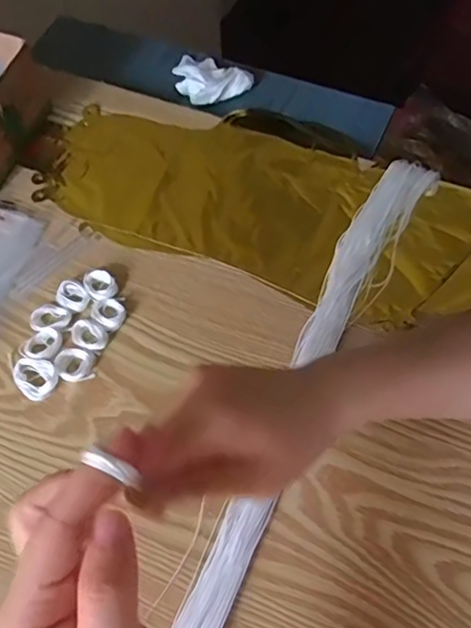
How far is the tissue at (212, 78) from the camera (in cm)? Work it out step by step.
Opposite edges: (172, 72), (254, 82)
Real span ≈ 8.5 cm
Apparent span = sqrt((254 - 172)^2 + (82 - 72)^2) = 83 px
Focal length ≈ 560 px
Distance from the camera = focal length * real span / apparent span = 560 * 8.5 / 83 = 57.3 cm
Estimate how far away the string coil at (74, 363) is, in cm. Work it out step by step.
Opposite edges: (53, 363), (95, 363)
Real span ≈ 3.2 cm
Apparent span = 95 - 53 = 42 px
Distance from the camera = focal length * real span / apparent span = 560 * 3.2 / 42 = 42.7 cm
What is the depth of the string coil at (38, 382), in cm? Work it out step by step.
Opposite edges: (13, 379), (59, 379)
Real span ≈ 3.6 cm
Apparent span = 59 - 13 = 46 px
Distance from the camera = focal length * real span / apparent span = 560 * 3.6 / 46 = 43.8 cm
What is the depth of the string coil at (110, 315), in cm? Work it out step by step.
Opposite edges: (93, 303), (121, 325)
Real span ≈ 2.9 cm
Apparent span = sqrt((121 - 93)^2 + (325 - 303)^2) = 36 px
Distance from the camera = focal length * real span / apparent span = 560 * 2.9 / 36 = 45.1 cm
